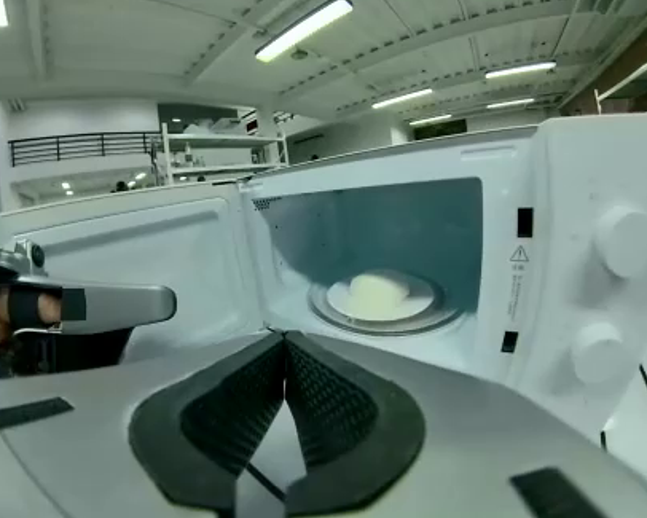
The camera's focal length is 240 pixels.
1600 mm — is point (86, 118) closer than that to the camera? No.
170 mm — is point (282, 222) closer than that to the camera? No.
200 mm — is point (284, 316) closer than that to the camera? No.
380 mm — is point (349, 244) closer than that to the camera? No.
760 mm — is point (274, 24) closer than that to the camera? No.
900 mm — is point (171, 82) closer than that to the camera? No.
